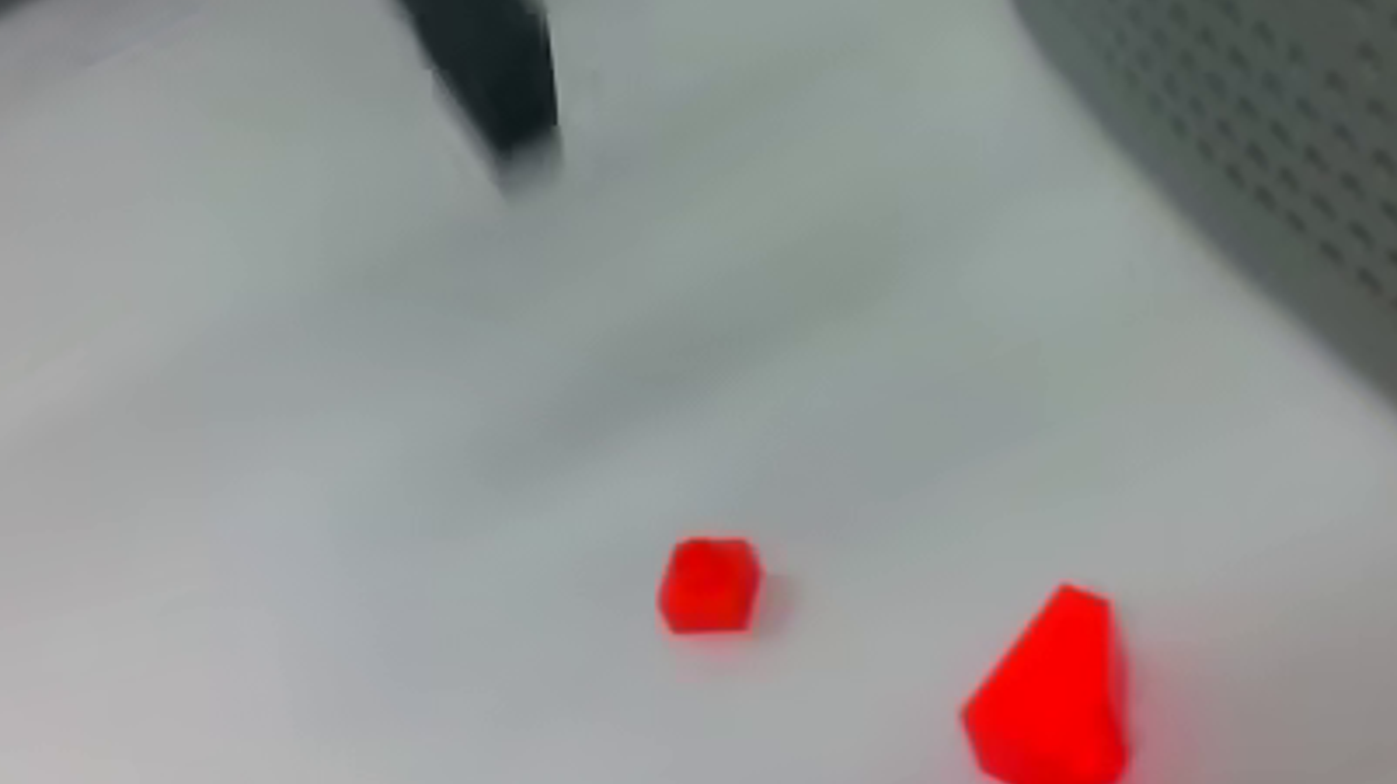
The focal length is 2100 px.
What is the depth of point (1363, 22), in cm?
31.6
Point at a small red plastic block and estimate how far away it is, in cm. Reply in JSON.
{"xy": [1046, 723], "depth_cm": 34.4}
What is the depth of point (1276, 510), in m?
0.378
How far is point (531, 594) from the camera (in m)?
0.428
